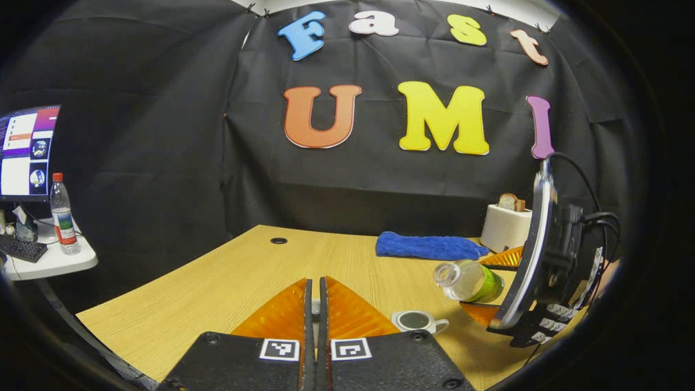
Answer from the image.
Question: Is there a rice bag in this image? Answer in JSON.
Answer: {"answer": false}

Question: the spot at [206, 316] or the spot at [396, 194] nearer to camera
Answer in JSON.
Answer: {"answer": "spot at [206, 316]"}

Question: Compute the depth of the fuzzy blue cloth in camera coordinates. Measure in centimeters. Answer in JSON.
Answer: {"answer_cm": 66.0}

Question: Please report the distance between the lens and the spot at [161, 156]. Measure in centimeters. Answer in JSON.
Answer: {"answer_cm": 59.4}

